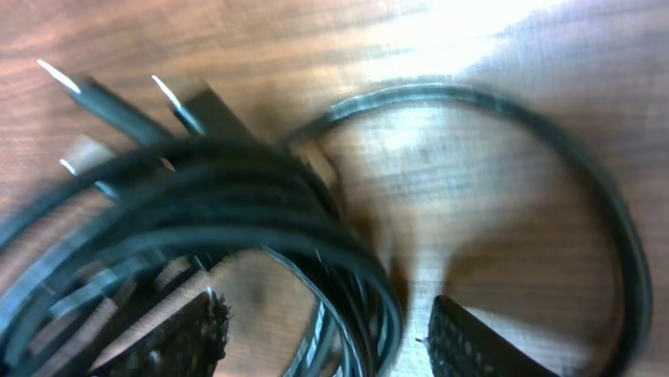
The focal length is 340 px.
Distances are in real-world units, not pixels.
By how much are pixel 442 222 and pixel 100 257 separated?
0.289ft

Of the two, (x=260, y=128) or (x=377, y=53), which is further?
(x=260, y=128)

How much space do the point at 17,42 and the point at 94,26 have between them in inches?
2.61

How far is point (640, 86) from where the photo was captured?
76 millimetres

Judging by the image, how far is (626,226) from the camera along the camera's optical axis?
8.2 centimetres

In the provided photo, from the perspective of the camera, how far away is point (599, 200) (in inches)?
3.29

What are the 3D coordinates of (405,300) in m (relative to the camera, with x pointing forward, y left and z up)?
(0.112, -0.024, -0.037)

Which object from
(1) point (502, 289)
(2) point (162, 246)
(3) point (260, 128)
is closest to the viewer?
(2) point (162, 246)

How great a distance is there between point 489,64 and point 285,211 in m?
0.065

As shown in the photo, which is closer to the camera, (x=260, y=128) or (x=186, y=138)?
(x=186, y=138)

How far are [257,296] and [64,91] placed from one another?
14.2 cm

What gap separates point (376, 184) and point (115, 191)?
7.1 centimetres

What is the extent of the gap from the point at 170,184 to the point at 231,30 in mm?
69

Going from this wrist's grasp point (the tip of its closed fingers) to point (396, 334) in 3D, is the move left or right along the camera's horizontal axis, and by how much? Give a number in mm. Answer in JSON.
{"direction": "right", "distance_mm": 21}

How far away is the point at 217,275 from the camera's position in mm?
148

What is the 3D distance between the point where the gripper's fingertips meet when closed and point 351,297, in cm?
0.7

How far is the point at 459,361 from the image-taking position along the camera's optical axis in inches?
2.97

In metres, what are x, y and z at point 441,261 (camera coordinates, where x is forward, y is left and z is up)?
(0.104, -0.034, -0.023)

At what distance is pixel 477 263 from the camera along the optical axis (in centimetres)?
10.0

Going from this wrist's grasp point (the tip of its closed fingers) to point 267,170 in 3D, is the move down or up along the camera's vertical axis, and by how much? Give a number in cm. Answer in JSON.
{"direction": "up", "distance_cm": 3.9}

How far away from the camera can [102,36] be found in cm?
14.8

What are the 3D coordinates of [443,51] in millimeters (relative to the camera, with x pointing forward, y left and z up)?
(92, -30, 37)

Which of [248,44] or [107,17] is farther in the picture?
[107,17]

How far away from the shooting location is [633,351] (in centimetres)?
8.7

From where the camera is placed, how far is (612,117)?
0.260 ft

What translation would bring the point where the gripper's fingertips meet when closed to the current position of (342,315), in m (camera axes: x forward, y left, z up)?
(0.002, -0.003, -0.002)

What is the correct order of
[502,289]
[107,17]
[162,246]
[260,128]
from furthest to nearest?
[107,17] → [260,128] → [502,289] → [162,246]
